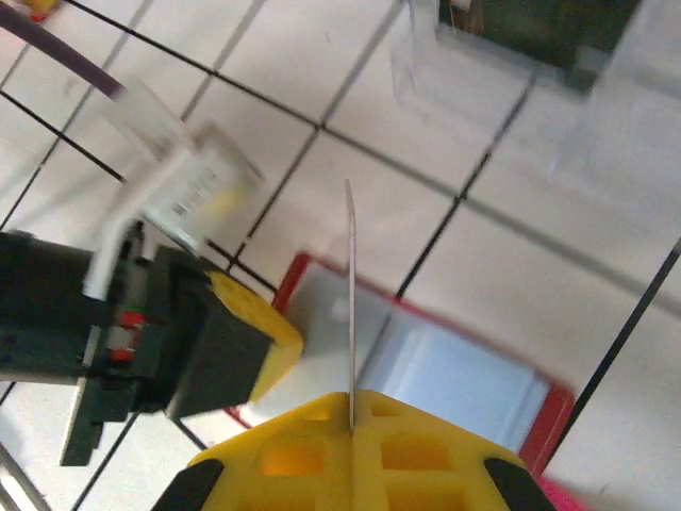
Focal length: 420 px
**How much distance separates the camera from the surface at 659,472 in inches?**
7.1

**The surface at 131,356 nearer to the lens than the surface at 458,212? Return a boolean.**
true

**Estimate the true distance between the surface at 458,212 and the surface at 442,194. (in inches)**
0.5

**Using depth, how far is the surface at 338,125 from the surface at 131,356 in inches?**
7.0

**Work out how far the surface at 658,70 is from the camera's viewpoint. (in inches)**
8.3

